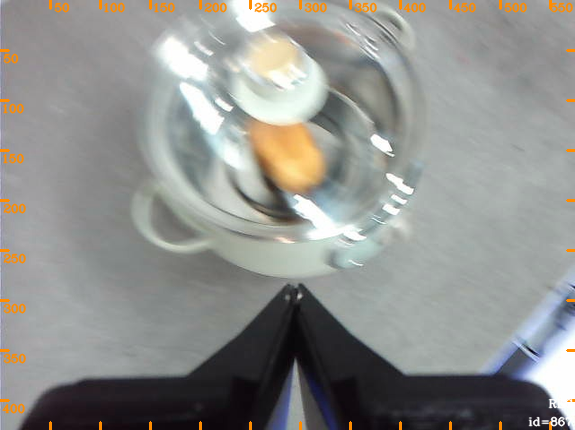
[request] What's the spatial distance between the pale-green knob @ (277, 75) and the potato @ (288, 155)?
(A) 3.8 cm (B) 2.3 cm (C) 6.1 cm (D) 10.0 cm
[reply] (D) 10.0 cm
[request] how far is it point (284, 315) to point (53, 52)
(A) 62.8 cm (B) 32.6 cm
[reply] (A) 62.8 cm
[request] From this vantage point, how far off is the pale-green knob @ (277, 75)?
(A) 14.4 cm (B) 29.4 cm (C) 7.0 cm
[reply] (B) 29.4 cm
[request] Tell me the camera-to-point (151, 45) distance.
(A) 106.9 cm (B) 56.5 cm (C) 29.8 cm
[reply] (B) 56.5 cm
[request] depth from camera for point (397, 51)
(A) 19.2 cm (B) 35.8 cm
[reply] (B) 35.8 cm
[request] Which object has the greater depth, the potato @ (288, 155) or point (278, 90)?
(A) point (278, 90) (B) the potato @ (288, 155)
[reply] (B) the potato @ (288, 155)
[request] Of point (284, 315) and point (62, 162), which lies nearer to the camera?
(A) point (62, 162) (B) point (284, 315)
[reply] (B) point (284, 315)
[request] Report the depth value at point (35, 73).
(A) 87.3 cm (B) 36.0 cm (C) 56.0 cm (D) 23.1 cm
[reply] (C) 56.0 cm
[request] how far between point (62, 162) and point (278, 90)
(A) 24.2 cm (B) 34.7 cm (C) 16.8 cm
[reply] (B) 34.7 cm
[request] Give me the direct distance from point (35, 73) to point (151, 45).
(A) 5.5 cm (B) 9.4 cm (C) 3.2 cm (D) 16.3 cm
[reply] (D) 16.3 cm
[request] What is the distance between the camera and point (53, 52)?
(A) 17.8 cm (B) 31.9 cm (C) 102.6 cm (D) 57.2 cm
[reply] (D) 57.2 cm
